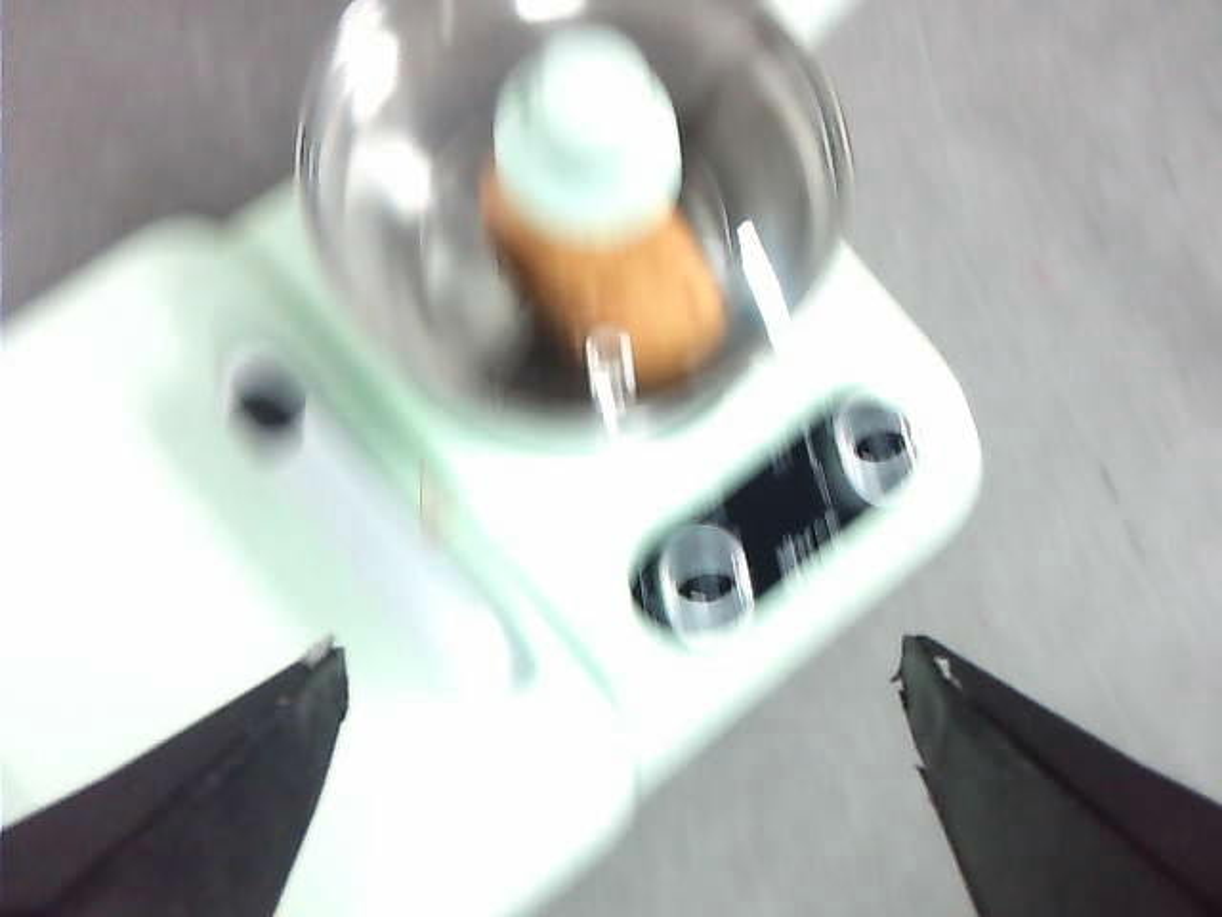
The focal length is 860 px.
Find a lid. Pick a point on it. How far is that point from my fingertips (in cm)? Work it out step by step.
Where the fingertips would meet: pixel (632, 667), depth: about 12.3 cm
Lid: pixel (575, 201), depth: about 22.1 cm
Ahead = object depth - fingertip depth = 22.1 - 12.3 = 9.8 cm
Right of the fingertips: about -1.4 cm
Down from the fingertips: about -9.5 cm
Distance = sqrt(ahead^2 + right^2 + down^2) = sqrt(9.8^2 + (-1.4)^2 + (-9.5)^2) = 13.7 cm
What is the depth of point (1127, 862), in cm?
7.4
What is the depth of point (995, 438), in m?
0.40
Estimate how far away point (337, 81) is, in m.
0.24
